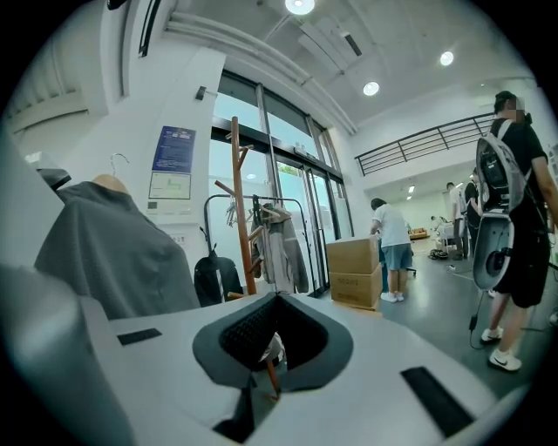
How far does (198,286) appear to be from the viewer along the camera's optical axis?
676mm

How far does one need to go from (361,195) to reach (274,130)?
330.3cm

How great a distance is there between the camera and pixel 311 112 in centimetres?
311.3

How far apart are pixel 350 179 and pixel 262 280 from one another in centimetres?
368.5

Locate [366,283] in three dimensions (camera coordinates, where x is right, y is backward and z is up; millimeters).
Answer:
(636, -812, -429)

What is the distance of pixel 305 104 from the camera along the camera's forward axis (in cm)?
279.2

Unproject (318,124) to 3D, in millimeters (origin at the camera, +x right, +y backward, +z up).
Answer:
(1278, -3584, 3305)

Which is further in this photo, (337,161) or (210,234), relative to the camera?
(337,161)

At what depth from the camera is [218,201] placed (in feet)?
3.869

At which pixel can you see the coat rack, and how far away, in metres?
(237,201), 0.477 metres

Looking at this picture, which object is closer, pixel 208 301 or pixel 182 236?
pixel 208 301

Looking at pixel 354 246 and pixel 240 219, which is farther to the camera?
pixel 354 246

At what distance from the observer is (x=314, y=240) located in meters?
2.198

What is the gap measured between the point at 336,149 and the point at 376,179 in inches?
69.75

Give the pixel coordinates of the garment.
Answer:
[114, 253]

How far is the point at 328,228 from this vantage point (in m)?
2.566

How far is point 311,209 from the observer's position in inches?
88.93

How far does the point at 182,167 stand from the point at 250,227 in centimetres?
83.6

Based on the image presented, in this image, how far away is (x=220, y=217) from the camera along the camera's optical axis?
47.43 inches
